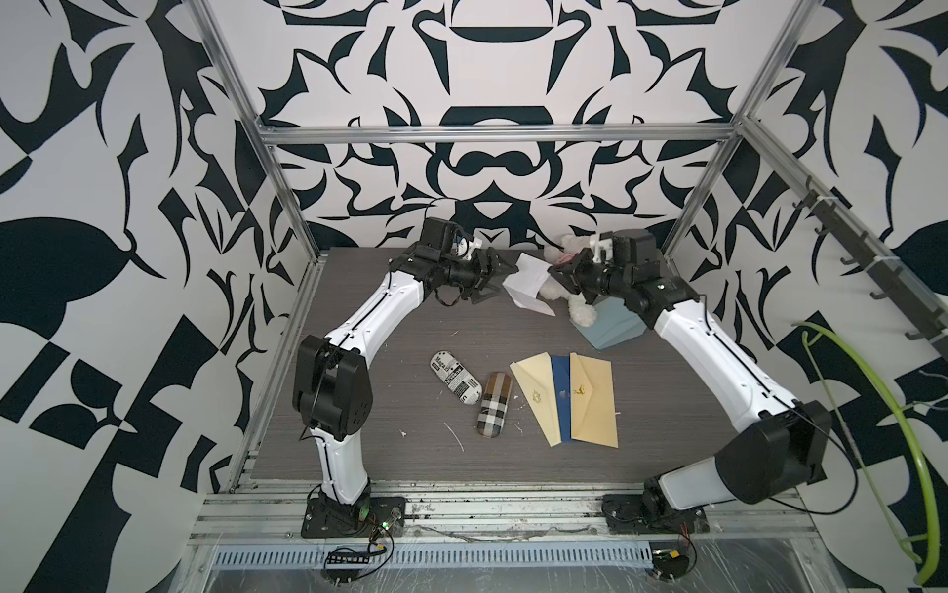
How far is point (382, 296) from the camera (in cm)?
57.9
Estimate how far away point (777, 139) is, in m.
0.828
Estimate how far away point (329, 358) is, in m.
0.522
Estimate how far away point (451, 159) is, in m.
1.020
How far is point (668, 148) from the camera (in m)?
0.990
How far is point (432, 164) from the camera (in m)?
1.027
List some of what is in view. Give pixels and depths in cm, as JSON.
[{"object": "tan envelope gold emblem", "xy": [592, 409], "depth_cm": 88.4}, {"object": "dark blue envelope", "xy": [561, 365], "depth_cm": 95.7}, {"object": "white black patterned glasses case", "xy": [450, 370], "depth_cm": 92.3}, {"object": "brown plaid glasses case", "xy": [493, 410], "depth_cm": 86.1}, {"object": "cream envelope", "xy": [534, 375], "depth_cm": 94.7}]
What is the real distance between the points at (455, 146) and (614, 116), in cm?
40.5
